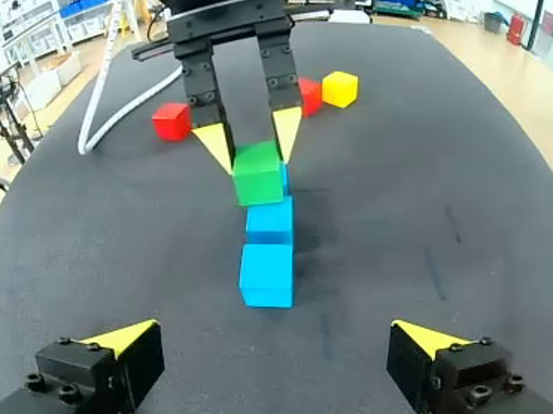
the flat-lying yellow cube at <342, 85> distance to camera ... 32.7 cm
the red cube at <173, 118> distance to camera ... 29.5 cm
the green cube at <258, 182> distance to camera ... 19.8 cm
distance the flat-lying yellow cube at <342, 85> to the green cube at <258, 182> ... 19.6 cm
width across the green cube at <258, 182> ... 3.0 cm
